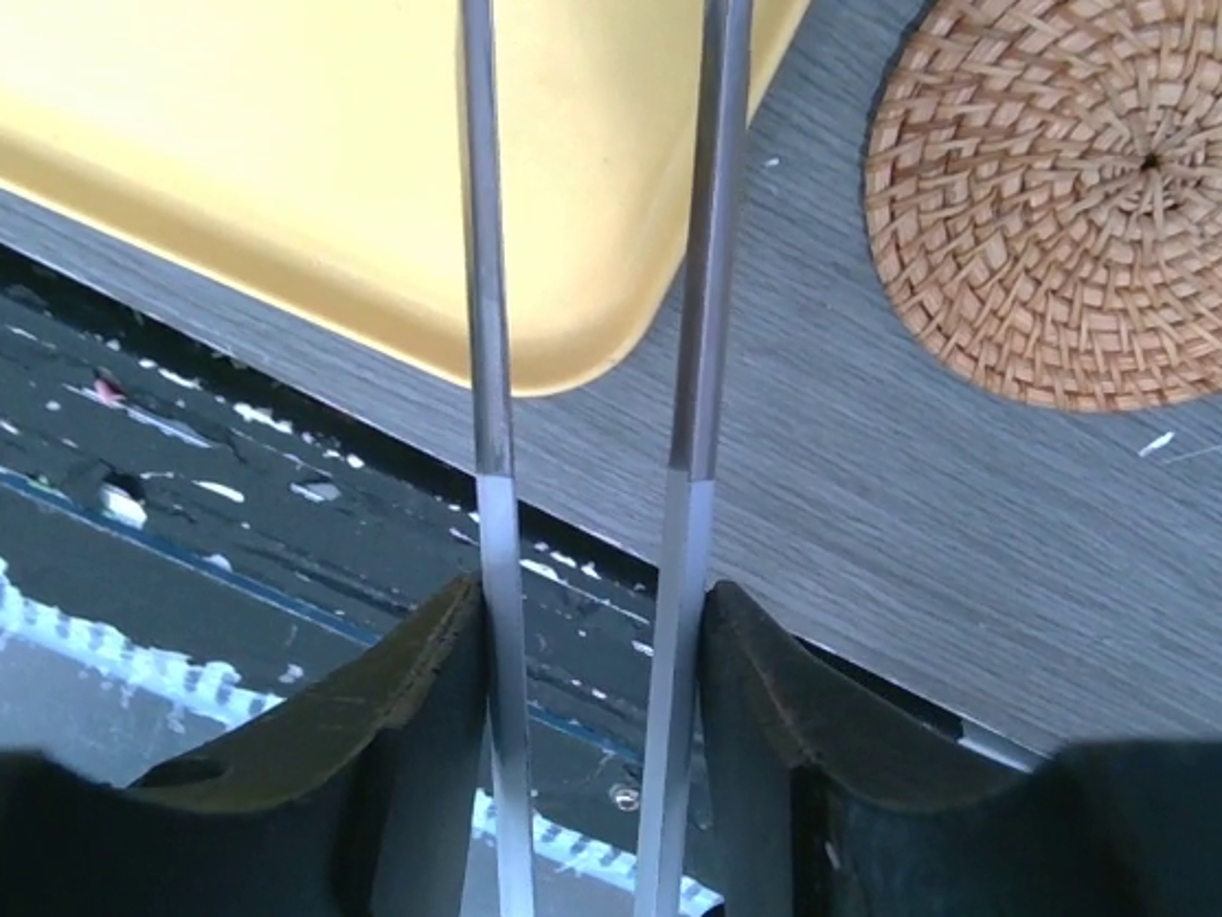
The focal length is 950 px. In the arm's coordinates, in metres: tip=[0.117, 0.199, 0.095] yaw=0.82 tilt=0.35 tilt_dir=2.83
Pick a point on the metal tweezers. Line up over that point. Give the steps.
Metal tweezers: at (676, 659)
Going straight down, the gripper lands at: (652, 363)
Offset right in the image ~ 0.015 m
Offset up in the image ~ -0.003 m
Image right, in the arm's axes = (cos(yaw), sin(yaw)) = (cos(0.82), sin(0.82)) = (0.682, 0.731)
Image up, in the arm's axes = (-sin(yaw), cos(yaw)) = (-0.731, 0.682)
Move = offset right * image right + offset up * image up = 0.015 * (0.682, 0.731) + (-0.003) * (-0.731, 0.682) = (0.012, 0.009) m
Goal = tip + move = (0.117, 0.199) + (0.012, 0.009) = (0.129, 0.208) m
Length of the move = sqrt(0.012**2 + 0.009**2) = 0.015 m
Lined up before the move (within 0.02 m)? 0.015 < 0.02, so yes
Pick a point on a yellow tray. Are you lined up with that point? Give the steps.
Yellow tray: at (205, 93)
Going straight down, the gripper lands at: (652, 363)
Offset right in the image ~ -0.096 m
Offset up in the image ~ 0.058 m
Image right, in the arm's axes = (cos(yaw), sin(yaw)) = (cos(0.82), sin(0.82)) = (0.682, 0.731)
Image up, in the arm's axes = (-sin(yaw), cos(yaw)) = (-0.731, 0.682)
Move = offset right * image right + offset up * image up = -0.096 * (0.682, 0.731) + 0.058 * (-0.731, 0.682) = (-0.108, -0.031) m
Goal = tip + move = (0.117, 0.199) + (-0.108, -0.031) = (0.009, 0.168) m
Length of the move = sqrt((-0.108)**2 + (-0.031)**2) = 0.112 m
Lined up (within 0.02 m)? 0.112 >= 0.02, so no
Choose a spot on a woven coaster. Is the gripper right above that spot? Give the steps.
Woven coaster: at (1179, 119)
Going straight down, the gripper lands at: (652, 363)
Offset right in the image ~ 0.098 m
Offset up in the image ~ 0.060 m
Image right, in the arm's axes = (cos(yaw), sin(yaw)) = (cos(0.82), sin(0.82)) = (0.682, 0.731)
Image up, in the arm's axes = (-sin(yaw), cos(yaw)) = (-0.731, 0.682)
Move = offset right * image right + offset up * image up = 0.098 * (0.682, 0.731) + 0.060 * (-0.731, 0.682) = (0.023, 0.113) m
Goal = tip + move = (0.117, 0.199) + (0.023, 0.113) = (0.140, 0.312) m
Length of the move = sqrt(0.023**2 + 0.113**2) = 0.115 m
Lined up (within 0.02 m)? 0.115 >= 0.02, so no
